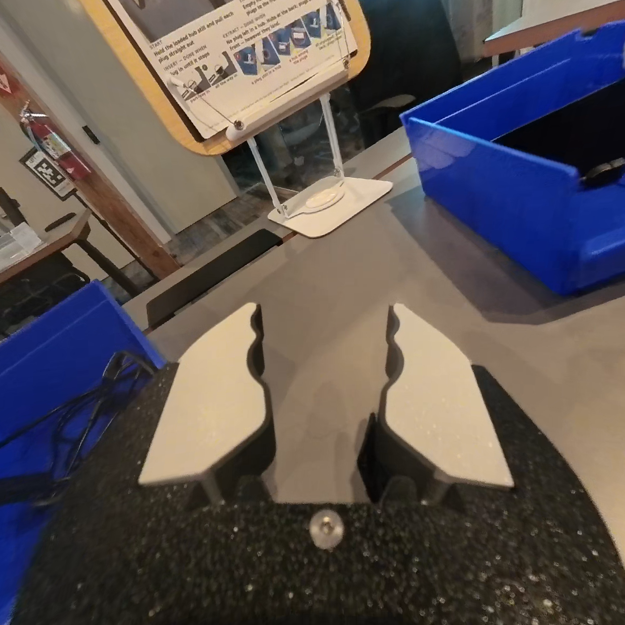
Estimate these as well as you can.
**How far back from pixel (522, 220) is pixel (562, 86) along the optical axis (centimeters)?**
13.9 cm

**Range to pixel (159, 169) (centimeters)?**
331.1 cm

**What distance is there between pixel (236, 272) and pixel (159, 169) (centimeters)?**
352.7 cm

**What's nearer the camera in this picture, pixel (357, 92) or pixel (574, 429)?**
pixel (574, 429)

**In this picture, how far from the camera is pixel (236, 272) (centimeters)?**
48.9 cm

